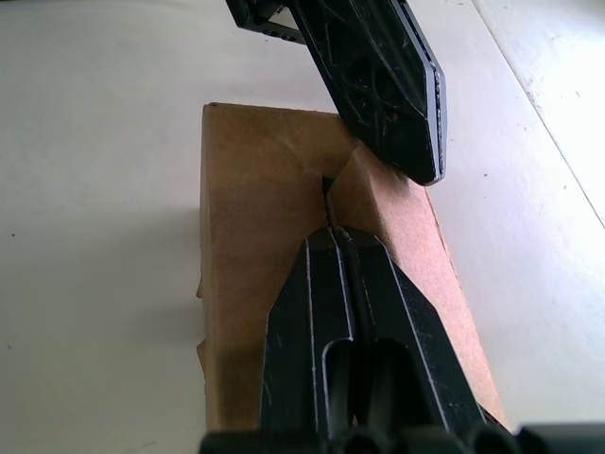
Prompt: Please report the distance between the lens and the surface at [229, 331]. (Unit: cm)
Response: About 8.7 centimeters from the camera.

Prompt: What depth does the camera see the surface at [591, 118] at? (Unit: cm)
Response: Approximately 26.8 centimeters.

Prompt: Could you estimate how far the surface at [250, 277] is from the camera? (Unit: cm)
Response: The surface at [250, 277] sits about 9.4 centimeters away.

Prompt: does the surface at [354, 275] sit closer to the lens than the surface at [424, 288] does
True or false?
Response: True.

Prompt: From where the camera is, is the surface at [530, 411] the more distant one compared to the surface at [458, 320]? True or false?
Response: True.

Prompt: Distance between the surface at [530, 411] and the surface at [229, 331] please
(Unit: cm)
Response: Roughly 14.3 centimeters.

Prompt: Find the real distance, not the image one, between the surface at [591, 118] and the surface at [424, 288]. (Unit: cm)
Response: I'd say 26.9 centimeters.

